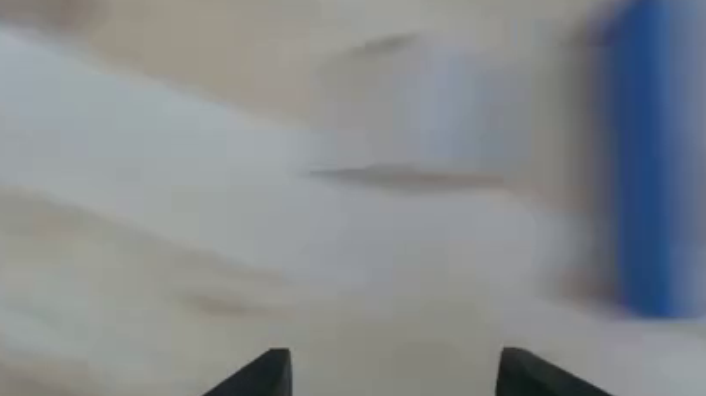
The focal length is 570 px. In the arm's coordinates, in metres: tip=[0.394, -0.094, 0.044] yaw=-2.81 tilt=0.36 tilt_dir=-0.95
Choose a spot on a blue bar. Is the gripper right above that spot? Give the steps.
Blue bar: at (654, 146)
Going straight down, the gripper lands at: (403, 340)
Gap right in the image ≈ 0.069 m
Gap up in the image ≈ 0.055 m
Image right, in the arm's axes = (cos(yaw), sin(yaw)) = (cos(-2.81), sin(-2.81)) = (-0.946, -0.326)
Image up, in the arm's axes = (-sin(yaw), cos(yaw)) = (0.326, -0.946)
Move = gap right × image right + gap up × image up = 0.069 × (-0.946, -0.326) + 0.055 × (0.326, -0.946) = (-0.047, -0.075) m
New position = tip + move = (0.394, -0.094) + (-0.047, -0.075) = (0.347, -0.169) m
Length of the move = √((-0.047)² + (-0.075)²) = 0.089 m
Lined up (within 0.02 m)? 0.089 ≥ 0.02, so no
